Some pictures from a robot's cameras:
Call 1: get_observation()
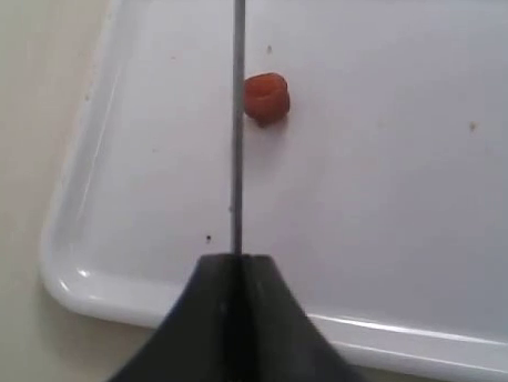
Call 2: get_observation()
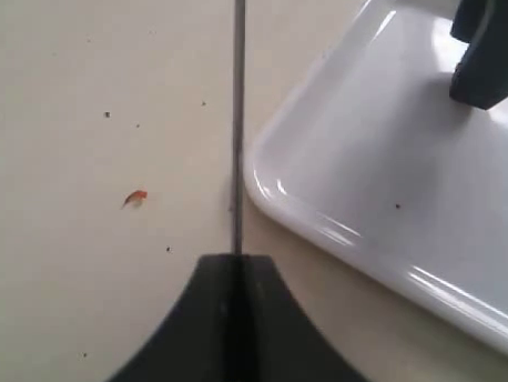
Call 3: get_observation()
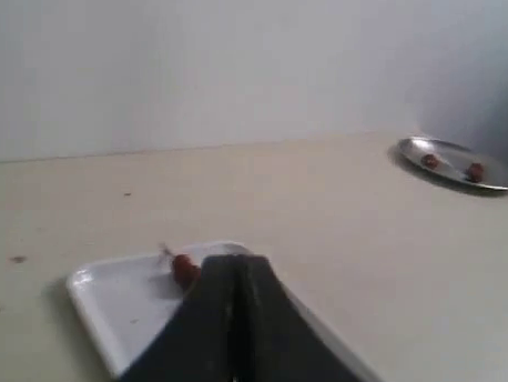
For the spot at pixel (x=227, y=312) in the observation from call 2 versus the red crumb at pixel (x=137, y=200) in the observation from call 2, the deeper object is the red crumb at pixel (x=137, y=200) in the observation from call 2.
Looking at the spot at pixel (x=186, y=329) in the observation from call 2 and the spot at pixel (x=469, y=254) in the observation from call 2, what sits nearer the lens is the spot at pixel (x=186, y=329) in the observation from call 2.
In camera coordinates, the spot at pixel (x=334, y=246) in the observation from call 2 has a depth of 25.3 cm.
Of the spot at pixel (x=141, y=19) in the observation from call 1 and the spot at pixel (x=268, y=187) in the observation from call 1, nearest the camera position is the spot at pixel (x=268, y=187) in the observation from call 1.
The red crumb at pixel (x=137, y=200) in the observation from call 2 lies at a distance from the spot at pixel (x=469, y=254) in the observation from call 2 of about 15.8 cm.
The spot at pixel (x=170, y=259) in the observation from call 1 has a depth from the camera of 24.6 cm.
